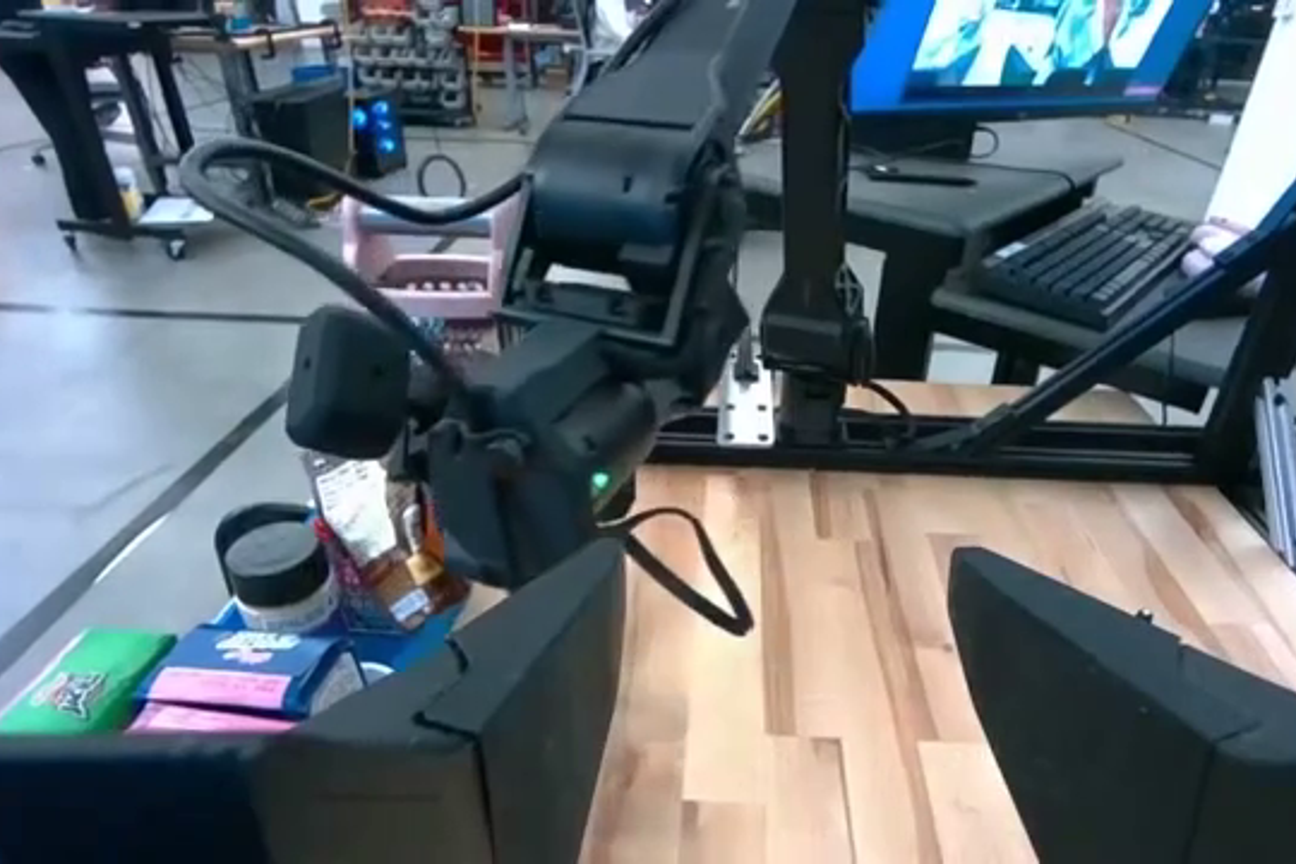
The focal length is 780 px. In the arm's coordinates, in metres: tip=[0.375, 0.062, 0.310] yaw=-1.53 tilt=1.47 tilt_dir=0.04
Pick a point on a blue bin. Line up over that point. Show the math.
Blue bin: at (306, 654)
Where the gripper would land: below the image
Gap right in the image ~ -0.176 m
Gap up in the image ~ 0.152 m
Image right, in the arm's axes = (cos(yaw), sin(yaw)) = (cos(-1.53), sin(-1.53)) = (0.041, -0.999)
Image up, in the arm's axes = (-sin(yaw), cos(yaw)) = (0.999, 0.041)
Move = gap right * image right + gap up * image up = -0.176 * (0.041, -0.999) + 0.152 * (0.999, 0.041) = (0.145, 0.182) m
New position = tip + move = (0.375, 0.062) + (0.145, 0.182) = (0.520, 0.244) m
Distance to move = sqrt(0.145**2 + 0.182**2) = 0.233 m
Lined up to begin with (within 0.02 m)? 0.233 >= 0.02, so no
